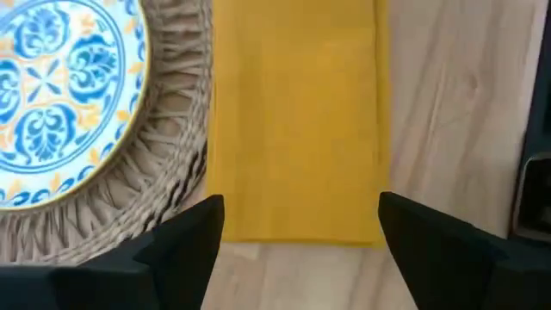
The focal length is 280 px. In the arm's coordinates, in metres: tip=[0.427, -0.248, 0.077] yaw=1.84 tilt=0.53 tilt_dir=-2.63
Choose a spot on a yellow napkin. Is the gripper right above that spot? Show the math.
Yellow napkin: at (297, 172)
Spot straight below the gripper: (310, 204)
Offset right in the image: about -0.008 m
Offset up in the image: about 0.021 m
Image right, in the arm's axes = (cos(yaw), sin(yaw)) = (cos(1.84), sin(1.84)) = (-0.266, 0.964)
Image up, in the arm's axes = (-sin(yaw), cos(yaw)) = (-0.964, -0.266)
Move = offset right * image right + offset up * image up = -0.008 * (-0.266, 0.964) + 0.021 * (-0.964, -0.266) = (-0.018, -0.013) m
Target = tip + move = (0.427, -0.248) + (-0.018, -0.013) = (0.409, -0.261) m
Distance to move = sqrt((-0.018)^2 + (-0.013)^2) = 0.022 m
Lined up (within 0.02 m)? 0.022 >= 0.02, so no
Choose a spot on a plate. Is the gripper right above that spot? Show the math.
Plate: at (75, 51)
Spot straight below the gripper: (310, 204)
Offset right in the image: about -0.185 m
Offset up in the image: about 0.123 m
Image right, in the arm's axes = (cos(yaw), sin(yaw)) = (cos(1.84), sin(1.84)) = (-0.266, 0.964)
Image up, in the arm's axes = (-sin(yaw), cos(yaw)) = (-0.964, -0.266)
Move = offset right * image right + offset up * image up = -0.185 * (-0.266, 0.964) + 0.123 * (-0.964, -0.266) = (-0.069, -0.211) m
Target = tip + move = (0.427, -0.248) + (-0.069, -0.211) = (0.358, -0.459) m
Distance to move = sqrt((-0.069)^2 + (-0.211)^2) = 0.222 m
Lined up (within 0.02 m)? 0.222 >= 0.02, so no
